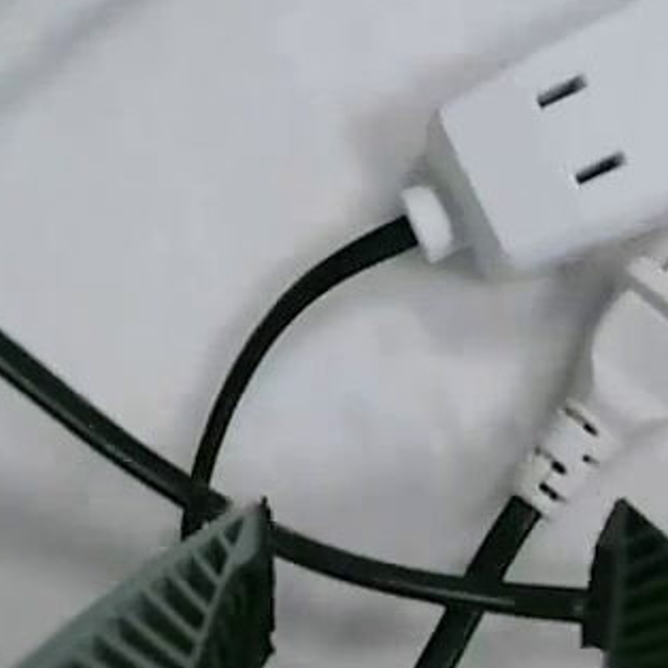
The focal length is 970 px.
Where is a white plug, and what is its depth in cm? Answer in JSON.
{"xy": [664, 103], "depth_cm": 12.4}
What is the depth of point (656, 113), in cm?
12.5
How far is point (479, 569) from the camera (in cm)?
14.0
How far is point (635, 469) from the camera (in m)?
0.142
